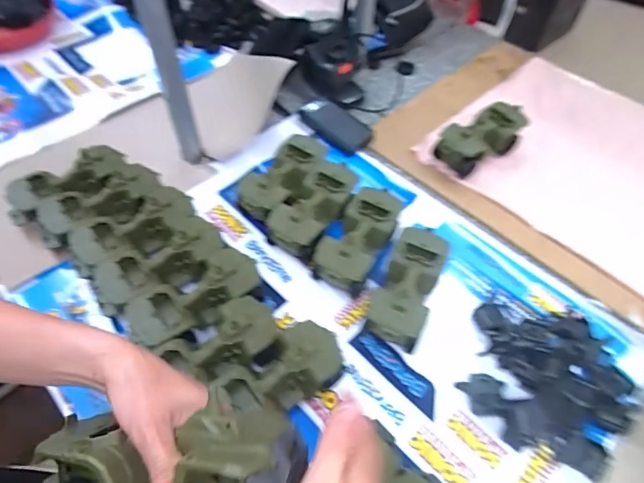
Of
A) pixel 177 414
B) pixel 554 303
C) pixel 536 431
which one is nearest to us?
pixel 177 414

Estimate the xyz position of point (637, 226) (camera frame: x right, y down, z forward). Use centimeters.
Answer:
(60.0, -2.9, 83.0)

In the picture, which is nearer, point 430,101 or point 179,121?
point 179,121

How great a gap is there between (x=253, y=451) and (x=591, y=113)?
97.9 cm

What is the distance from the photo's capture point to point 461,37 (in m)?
1.078

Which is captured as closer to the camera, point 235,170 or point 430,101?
point 235,170

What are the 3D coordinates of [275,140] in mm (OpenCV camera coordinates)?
(-91, -199, 857)

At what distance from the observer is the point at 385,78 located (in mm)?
970

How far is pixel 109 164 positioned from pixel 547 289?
0.720m

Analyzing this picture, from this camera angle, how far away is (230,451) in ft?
0.867

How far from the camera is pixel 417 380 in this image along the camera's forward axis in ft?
1.910

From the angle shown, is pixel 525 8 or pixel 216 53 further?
pixel 525 8

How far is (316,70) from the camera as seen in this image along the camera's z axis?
0.905 m

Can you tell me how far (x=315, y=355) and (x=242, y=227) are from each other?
286 millimetres

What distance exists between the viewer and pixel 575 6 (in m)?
2.285

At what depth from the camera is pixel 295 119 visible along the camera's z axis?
0.886 meters

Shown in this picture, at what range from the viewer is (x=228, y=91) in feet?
2.918

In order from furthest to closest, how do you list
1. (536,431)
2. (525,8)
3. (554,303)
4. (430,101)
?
(525,8), (430,101), (554,303), (536,431)

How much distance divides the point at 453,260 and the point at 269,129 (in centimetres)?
44.5

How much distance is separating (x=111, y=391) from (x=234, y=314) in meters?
0.256

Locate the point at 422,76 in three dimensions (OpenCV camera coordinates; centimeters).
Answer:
(22.6, -37.4, 98.6)

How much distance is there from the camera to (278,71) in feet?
2.713

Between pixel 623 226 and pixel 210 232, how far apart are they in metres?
0.759
